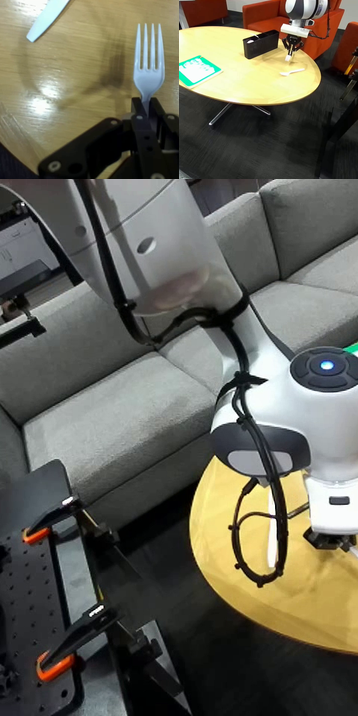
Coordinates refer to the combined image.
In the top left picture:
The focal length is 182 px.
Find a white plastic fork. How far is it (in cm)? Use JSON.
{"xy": [149, 77], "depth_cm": 16.2}
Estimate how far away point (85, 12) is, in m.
0.17
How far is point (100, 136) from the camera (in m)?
0.11
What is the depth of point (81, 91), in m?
0.19
